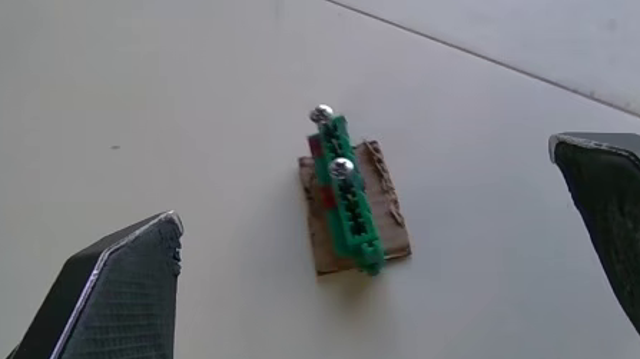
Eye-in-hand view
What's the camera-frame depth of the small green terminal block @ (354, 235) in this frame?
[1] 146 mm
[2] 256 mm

[1] 146 mm

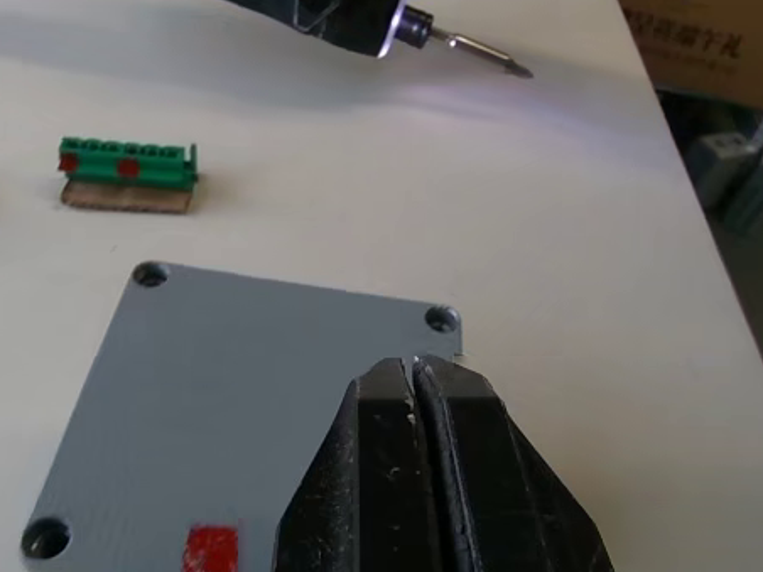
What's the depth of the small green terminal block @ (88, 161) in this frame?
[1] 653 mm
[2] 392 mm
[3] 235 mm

[3] 235 mm

